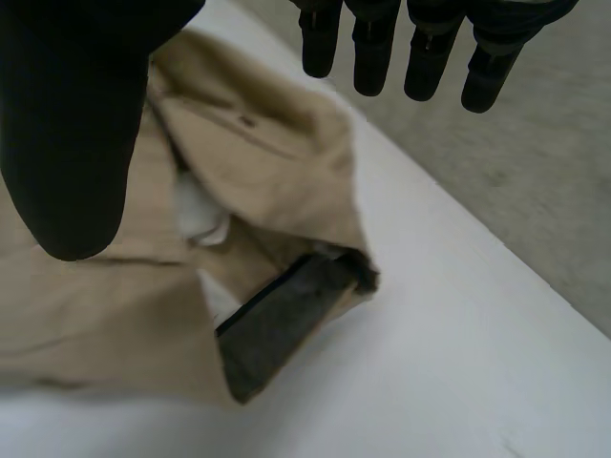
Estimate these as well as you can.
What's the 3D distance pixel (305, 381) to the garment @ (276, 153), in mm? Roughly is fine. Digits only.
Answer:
174
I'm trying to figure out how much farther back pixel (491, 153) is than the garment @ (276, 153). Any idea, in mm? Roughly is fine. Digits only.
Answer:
310
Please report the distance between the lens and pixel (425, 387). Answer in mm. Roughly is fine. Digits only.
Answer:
290
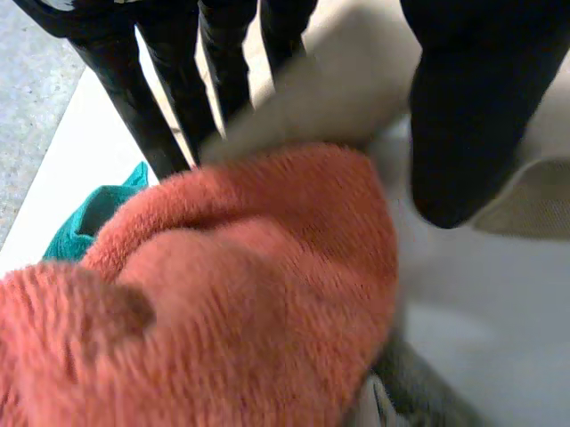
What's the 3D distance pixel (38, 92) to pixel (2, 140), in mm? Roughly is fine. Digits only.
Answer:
91
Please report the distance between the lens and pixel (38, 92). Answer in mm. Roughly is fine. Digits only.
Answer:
536
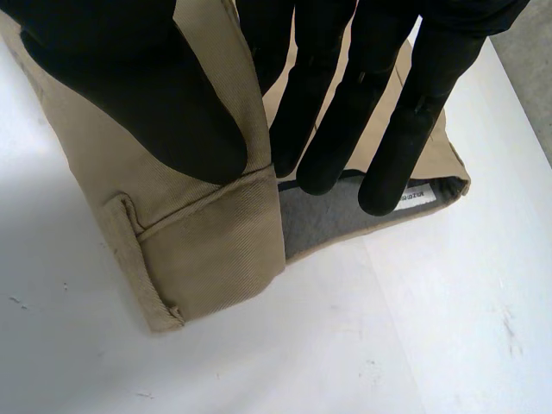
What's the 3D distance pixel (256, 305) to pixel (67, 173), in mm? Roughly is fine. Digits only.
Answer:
113
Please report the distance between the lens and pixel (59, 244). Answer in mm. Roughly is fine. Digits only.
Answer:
142
